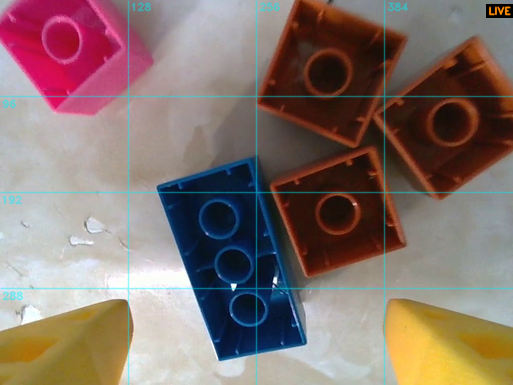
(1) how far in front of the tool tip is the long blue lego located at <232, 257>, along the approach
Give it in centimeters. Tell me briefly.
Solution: About 2.1 centimeters.
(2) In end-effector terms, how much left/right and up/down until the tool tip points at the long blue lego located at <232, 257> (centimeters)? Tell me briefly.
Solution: Shift 0.9 centimeters to the left and 0.5 centimeters up.
